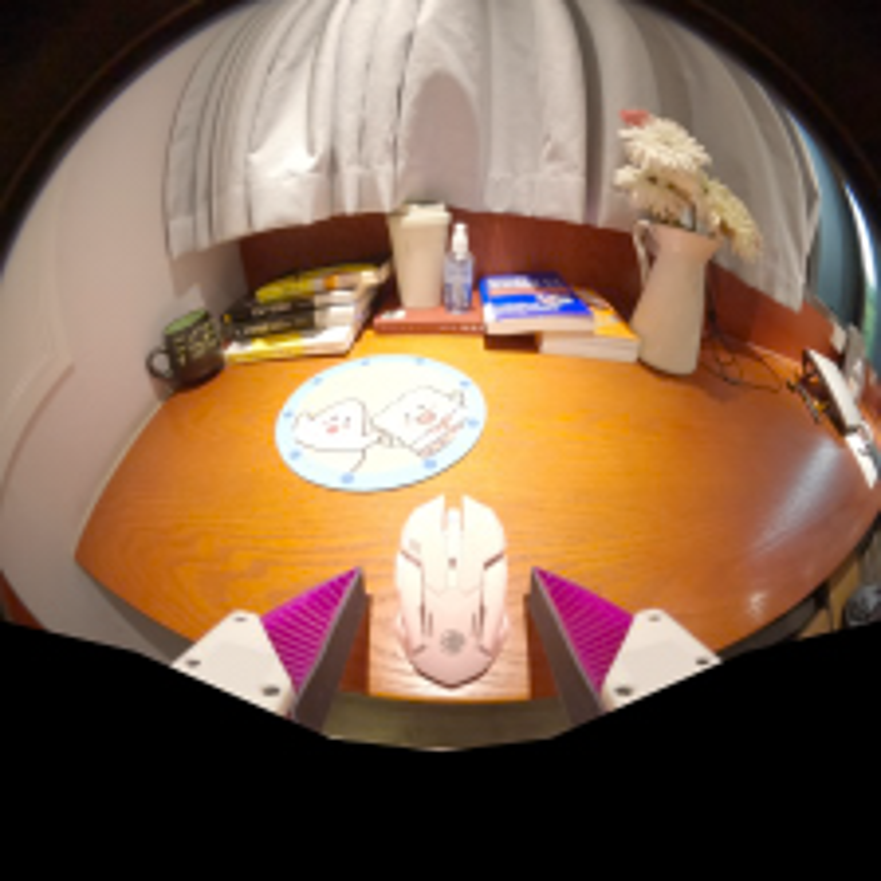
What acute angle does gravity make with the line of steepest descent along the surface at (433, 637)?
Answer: 57 degrees
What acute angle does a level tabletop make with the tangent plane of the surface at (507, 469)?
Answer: 0 degrees
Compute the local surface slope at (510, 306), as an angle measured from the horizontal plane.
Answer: 7 degrees
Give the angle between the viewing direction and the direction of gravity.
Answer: 48 degrees
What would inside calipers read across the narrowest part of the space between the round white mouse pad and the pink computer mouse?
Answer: 4.4 cm
